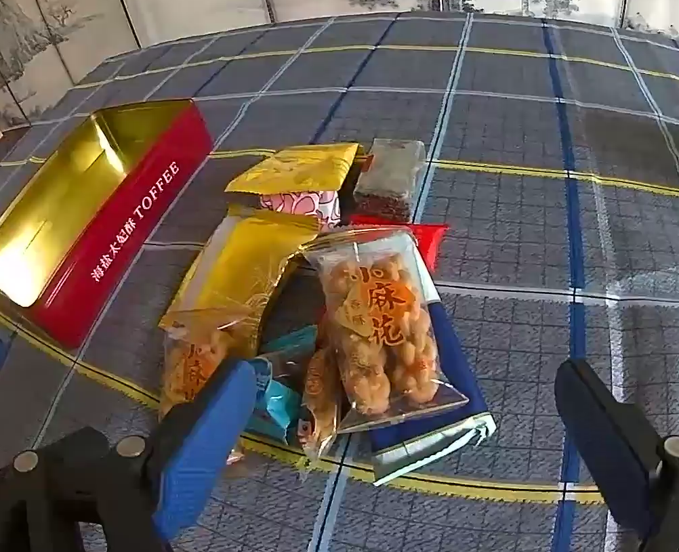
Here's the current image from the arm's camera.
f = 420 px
**Question:** How far is the tin @ (140, 213) located from point (468, 353)?
**Answer:** approx. 261 millimetres

**Question:** What distance separates the tin @ (140, 213) from the camera?
**Answer:** approx. 303 millimetres

**Question:** camera to the twist bag @ (384, 316) distance pls
**Answer:** approx. 174 millimetres

**Question:** Give me the depth of point (531, 337).
**Answer:** approx. 200 millimetres

**Question:** Depth check: which is nearer the camera, point (117, 523) or point (468, 353)?
**Answer:** point (117, 523)

**Question:** hey which is further back, point (236, 26) or point (424, 95)
**Answer:** point (236, 26)

**Question:** Estimate depth: point (80, 208).
**Answer:** approx. 374 millimetres

**Question:** What is the distance between the camera and point (122, 40)?
**Answer:** approx. 1132 millimetres

